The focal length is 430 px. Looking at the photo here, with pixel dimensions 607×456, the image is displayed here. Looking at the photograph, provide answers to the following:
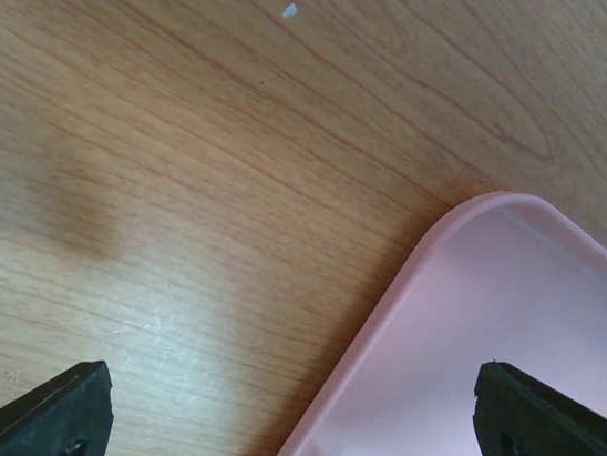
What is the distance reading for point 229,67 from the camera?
0.109 metres

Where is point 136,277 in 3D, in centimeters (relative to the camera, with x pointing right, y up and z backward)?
(-4.7, -1.4, -12.1)

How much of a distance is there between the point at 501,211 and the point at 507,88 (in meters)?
0.041

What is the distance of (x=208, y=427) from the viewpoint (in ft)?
0.496

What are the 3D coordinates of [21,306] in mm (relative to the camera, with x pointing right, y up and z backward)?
(-76, -21, -113)

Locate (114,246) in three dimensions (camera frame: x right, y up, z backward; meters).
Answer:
(-0.051, -0.005, -0.116)

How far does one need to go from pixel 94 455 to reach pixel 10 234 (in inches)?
2.27

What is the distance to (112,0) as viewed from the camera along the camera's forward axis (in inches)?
3.75

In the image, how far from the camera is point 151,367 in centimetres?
13.4

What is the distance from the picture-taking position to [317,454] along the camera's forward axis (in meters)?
0.171

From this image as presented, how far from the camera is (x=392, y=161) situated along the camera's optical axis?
13.6 cm

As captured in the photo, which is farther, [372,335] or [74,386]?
[372,335]

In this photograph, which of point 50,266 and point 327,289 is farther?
point 327,289

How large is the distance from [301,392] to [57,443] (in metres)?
0.099

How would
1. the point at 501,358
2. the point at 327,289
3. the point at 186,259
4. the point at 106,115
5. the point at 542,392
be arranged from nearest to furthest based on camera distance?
the point at 542,392 → the point at 106,115 → the point at 186,259 → the point at 327,289 → the point at 501,358

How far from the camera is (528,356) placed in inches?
7.72

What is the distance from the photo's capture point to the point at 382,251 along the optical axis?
14.8 cm

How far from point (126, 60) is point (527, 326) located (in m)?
0.182

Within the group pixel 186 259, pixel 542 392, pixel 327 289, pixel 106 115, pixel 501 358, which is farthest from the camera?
pixel 501 358

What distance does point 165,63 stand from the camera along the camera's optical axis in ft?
0.340

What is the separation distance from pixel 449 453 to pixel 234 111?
0.185 meters

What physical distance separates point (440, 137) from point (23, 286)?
0.421 ft

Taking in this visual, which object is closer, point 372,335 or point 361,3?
point 361,3
